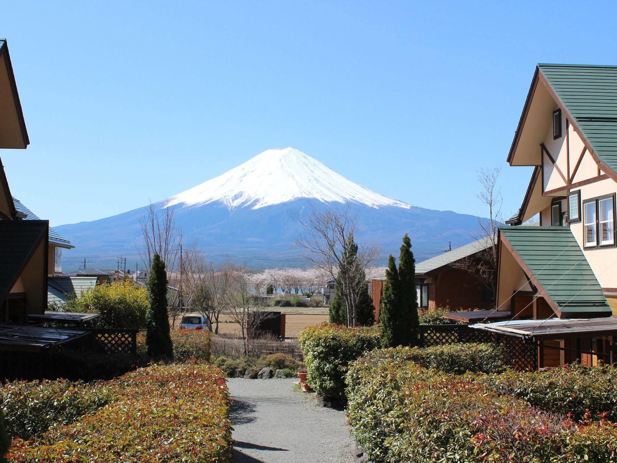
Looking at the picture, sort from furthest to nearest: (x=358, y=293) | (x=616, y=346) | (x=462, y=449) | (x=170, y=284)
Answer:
(x=170, y=284)
(x=358, y=293)
(x=616, y=346)
(x=462, y=449)

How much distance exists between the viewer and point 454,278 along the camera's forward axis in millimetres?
31048

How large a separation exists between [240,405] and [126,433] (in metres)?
10.2

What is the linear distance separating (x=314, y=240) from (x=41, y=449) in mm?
23050

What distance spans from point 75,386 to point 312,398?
8.75 metres

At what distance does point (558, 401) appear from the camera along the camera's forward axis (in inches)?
339

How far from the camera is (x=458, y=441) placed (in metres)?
5.72

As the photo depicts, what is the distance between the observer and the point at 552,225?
58.6 feet

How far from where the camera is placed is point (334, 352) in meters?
15.0

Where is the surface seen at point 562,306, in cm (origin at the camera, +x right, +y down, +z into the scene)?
(602, 176, 1386)

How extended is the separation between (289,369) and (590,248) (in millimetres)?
11758

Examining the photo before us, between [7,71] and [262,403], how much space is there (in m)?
11.4

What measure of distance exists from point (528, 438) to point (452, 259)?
25.6m

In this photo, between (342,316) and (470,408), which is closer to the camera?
(470,408)

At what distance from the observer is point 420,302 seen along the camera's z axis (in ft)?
109

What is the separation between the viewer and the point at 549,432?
5322mm

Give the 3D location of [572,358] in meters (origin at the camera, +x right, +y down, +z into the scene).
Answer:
(6.97, 3.35, 15.48)

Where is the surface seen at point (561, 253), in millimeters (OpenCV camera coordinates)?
(6651, 571, 15403)

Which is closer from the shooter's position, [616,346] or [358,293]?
[616,346]

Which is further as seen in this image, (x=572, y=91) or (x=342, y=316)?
(x=342, y=316)

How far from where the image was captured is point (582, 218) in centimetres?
1515

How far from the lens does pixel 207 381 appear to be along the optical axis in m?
8.89

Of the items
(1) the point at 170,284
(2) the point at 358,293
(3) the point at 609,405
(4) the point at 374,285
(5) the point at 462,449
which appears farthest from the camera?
(1) the point at 170,284
